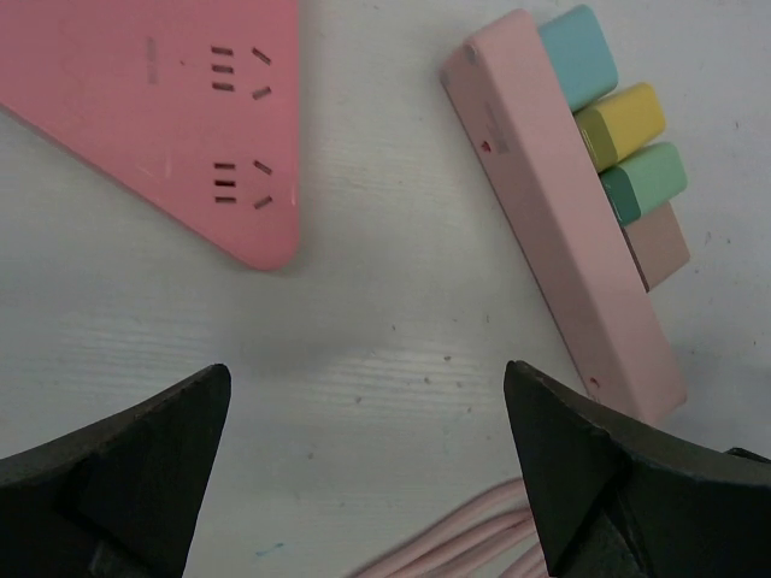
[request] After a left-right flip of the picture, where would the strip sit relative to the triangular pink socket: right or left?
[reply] left
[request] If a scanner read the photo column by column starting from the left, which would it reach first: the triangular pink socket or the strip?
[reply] the triangular pink socket
